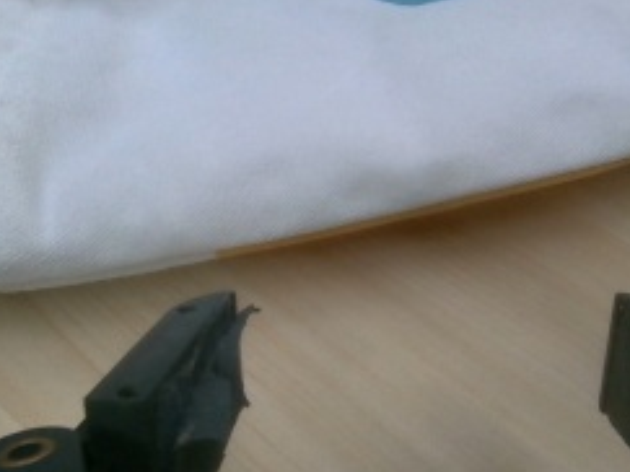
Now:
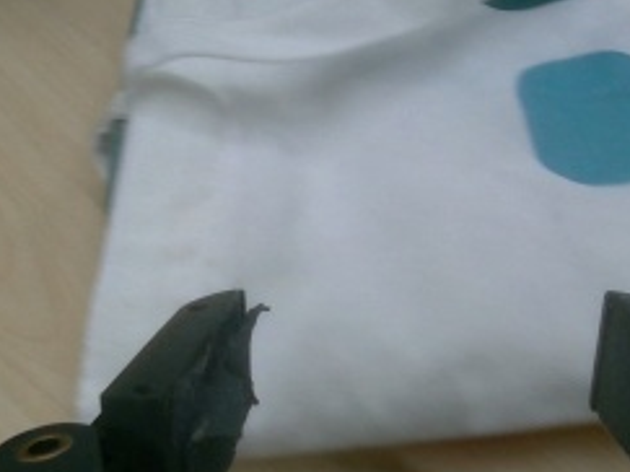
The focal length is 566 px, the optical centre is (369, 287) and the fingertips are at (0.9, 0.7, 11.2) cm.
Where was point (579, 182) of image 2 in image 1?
[405, 5]
